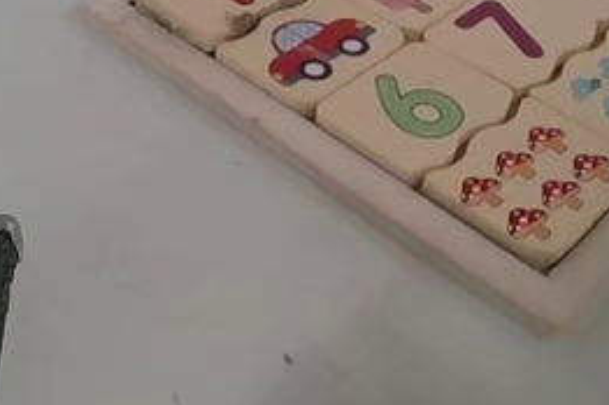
is a 1 centimetre opening between the fingers wide enough for the number tile @ column 535, row 182? No
Considering only the image's vertical axis, to reach the puzzle board @ column 514, row 31, which way does the number tile @ column 535, row 182 need to move? Up
Which way should someone move the number tile @ column 535, row 182 so it appears centred left-to-right in the photo, with the camera unchanged? Left
